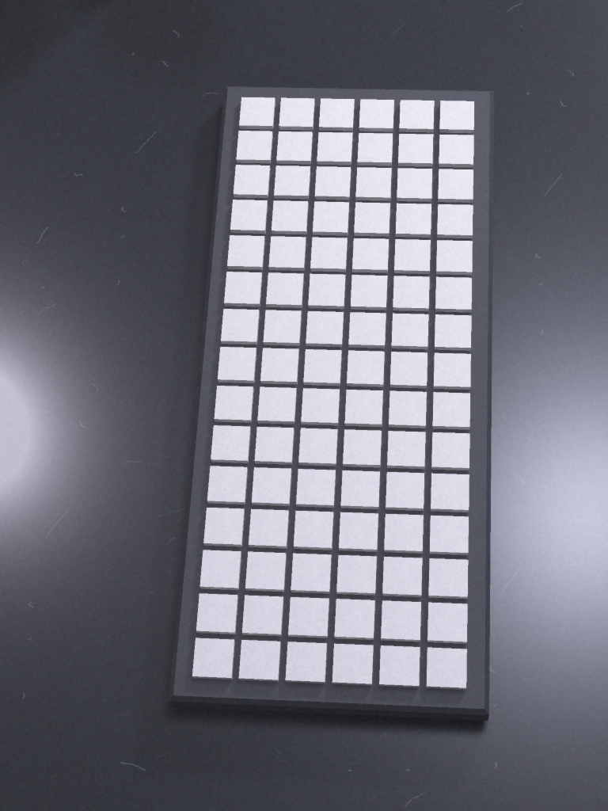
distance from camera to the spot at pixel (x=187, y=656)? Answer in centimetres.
approx. 64.3 cm
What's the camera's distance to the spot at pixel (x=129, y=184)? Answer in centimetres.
approx. 75.3 cm
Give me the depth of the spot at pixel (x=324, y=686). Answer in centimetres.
approx. 63.6 cm
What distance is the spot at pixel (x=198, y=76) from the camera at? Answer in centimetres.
approx. 77.7 cm
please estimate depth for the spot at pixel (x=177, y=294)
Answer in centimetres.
approx. 72.8 cm
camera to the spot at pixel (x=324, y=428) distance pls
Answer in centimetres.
approx. 68.2 cm
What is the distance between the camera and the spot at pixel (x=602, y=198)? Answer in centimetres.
approx. 73.8 cm
